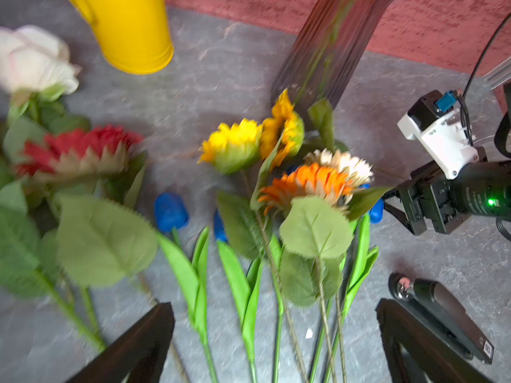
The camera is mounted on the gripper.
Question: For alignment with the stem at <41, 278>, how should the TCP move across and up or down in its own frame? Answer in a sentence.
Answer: The alignment correction needed for the stem at <41, 278> in gripper coordinates is 8.5 in left and 2.7 in down.

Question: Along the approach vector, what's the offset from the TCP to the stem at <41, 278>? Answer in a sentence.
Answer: Along where the gripper points, the separation between its tips and the stem at <41, 278> is 3.2 in.

